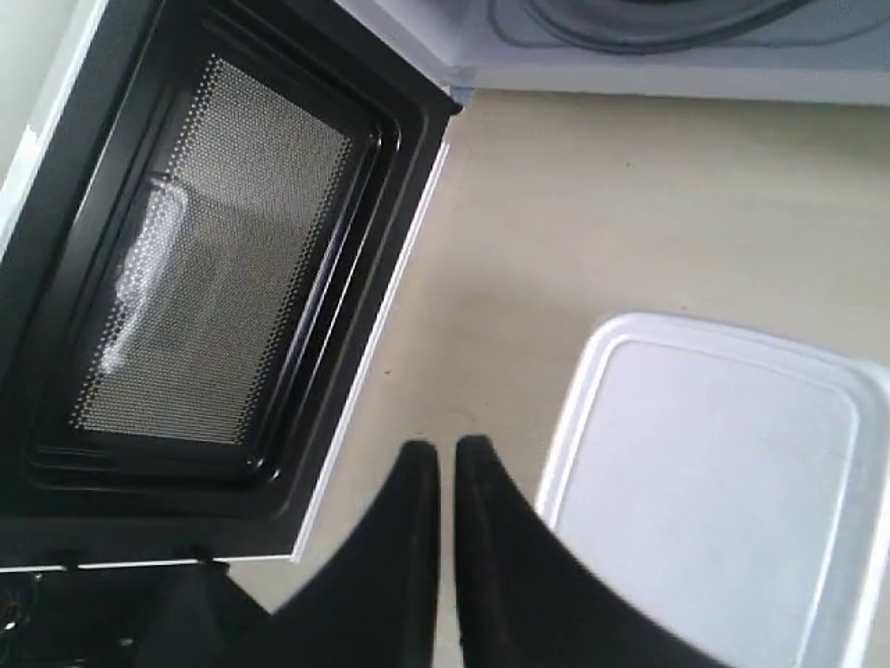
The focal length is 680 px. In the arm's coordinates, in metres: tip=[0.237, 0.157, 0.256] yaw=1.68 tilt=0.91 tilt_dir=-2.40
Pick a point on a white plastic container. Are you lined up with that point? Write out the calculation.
White plastic container: at (715, 480)
Spot straight below the gripper: (743, 525)
Gap right in the picture ~ -0.008 m
Gap up in the picture ~ 0.018 m
Picture right, in the arm's axes = (cos(yaw), sin(yaw)) = (cos(1.68), sin(1.68)) = (-0.109, 0.994)
Picture up, in the arm's axes = (-sin(yaw), cos(yaw)) = (-0.994, -0.109)
Move = gap right * picture right + gap up * picture up = -0.008 * (-0.109, 0.994) + 0.018 * (-0.994, -0.109) = (-0.017, -0.010) m
New position = tip + move = (0.237, 0.157) + (-0.017, -0.010) = (0.220, 0.147) m
Distance to move = sqrt((-0.017)**2 + (-0.010)**2) = 0.01972 m
Lined up (within 0.02 m)? 0.01972 < 0.02, so yes
